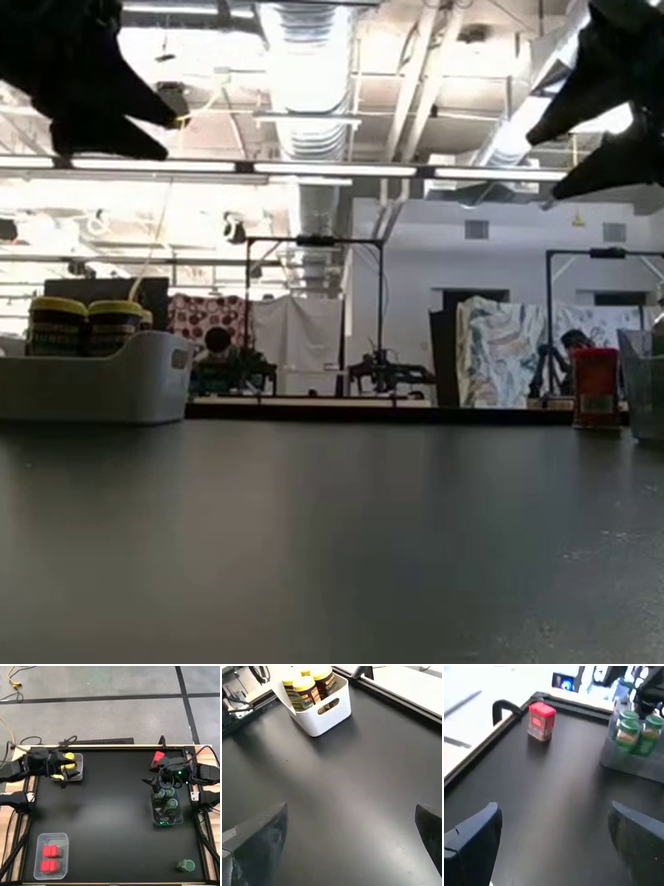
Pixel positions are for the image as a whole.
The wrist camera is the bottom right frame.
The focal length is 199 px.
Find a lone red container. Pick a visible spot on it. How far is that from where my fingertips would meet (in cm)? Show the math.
Where the fingertips would meet: at (554, 813), depth ≈ 11.0 cm
Lone red container: at (541, 721), depth ≈ 53.1 cm
Ahead = object depth - fingertip depth = 53.1 - 11.0 = 42.1 cm
Right of the fingertips ≈ 0.6 cm
Down from the fingertips ≈ -17.3 cm
Distance = √(ahead² + right² + down²) = √(42.1² + 0.6² + (-17.3)²) = 45.5 cm
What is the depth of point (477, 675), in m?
2.988
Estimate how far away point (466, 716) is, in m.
2.124
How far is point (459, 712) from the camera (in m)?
2.177
